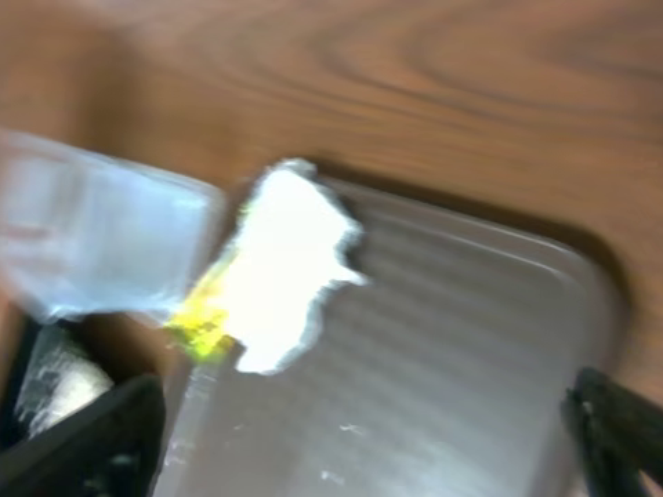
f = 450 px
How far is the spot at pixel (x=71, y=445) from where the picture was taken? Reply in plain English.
The camera sees the spot at pixel (x=71, y=445) at a depth of 0.071 m.
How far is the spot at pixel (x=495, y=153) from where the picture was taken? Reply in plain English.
The camera sees the spot at pixel (x=495, y=153) at a depth of 0.265 m.
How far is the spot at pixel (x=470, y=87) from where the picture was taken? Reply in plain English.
The camera sees the spot at pixel (x=470, y=87) at a depth of 0.283 m.
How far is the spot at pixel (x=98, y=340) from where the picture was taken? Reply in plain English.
The camera sees the spot at pixel (x=98, y=340) at a depth of 0.505 m.
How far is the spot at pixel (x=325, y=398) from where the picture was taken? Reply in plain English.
The camera sees the spot at pixel (x=325, y=398) at a depth of 0.308 m.
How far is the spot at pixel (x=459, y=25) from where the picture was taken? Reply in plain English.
The camera sees the spot at pixel (x=459, y=25) at a depth of 0.295 m.
